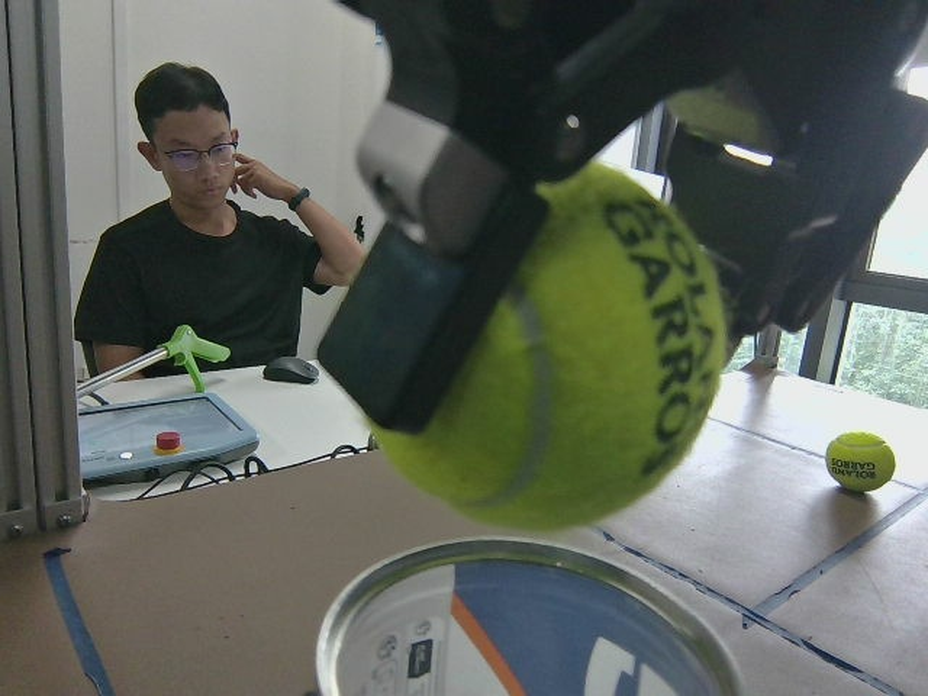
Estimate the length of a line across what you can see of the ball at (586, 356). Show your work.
Physical size ≈ 7.7 cm
Endpoints: (476, 518), (680, 220)
Apparent size = √((680 - 476)² + (518 - 220)²) = 361 px
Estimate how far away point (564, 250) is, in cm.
12.8
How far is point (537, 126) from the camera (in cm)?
10.8
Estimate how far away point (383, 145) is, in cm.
11.5
